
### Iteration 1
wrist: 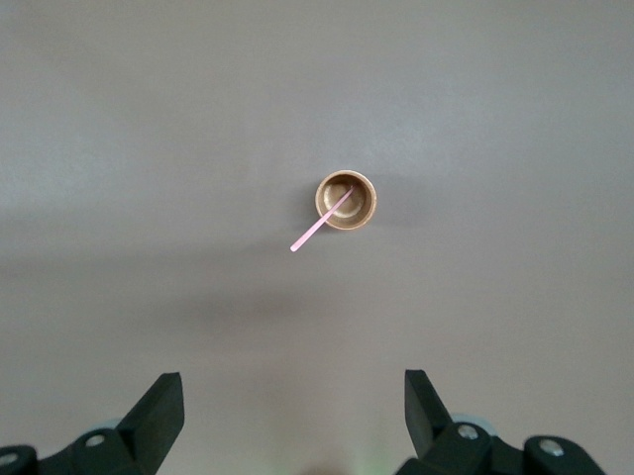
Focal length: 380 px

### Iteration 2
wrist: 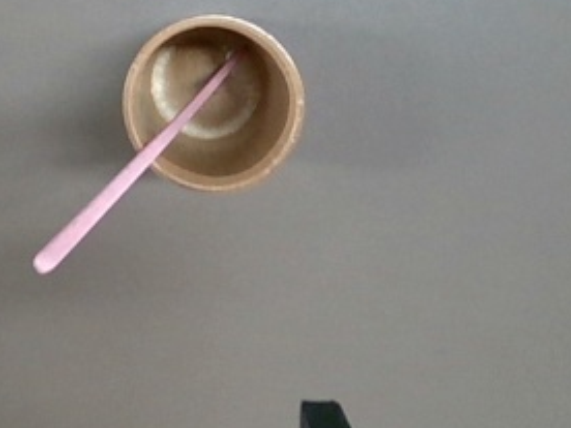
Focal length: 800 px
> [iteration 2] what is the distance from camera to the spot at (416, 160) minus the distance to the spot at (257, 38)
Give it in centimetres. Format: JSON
{"estimate_cm": 10.1}
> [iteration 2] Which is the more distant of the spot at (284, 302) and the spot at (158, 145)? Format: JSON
{"estimate": "spot at (284, 302)"}
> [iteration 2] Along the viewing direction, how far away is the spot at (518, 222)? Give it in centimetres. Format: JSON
{"estimate_cm": 52.3}
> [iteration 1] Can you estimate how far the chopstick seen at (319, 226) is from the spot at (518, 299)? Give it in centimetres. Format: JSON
{"estimate_cm": 36.4}
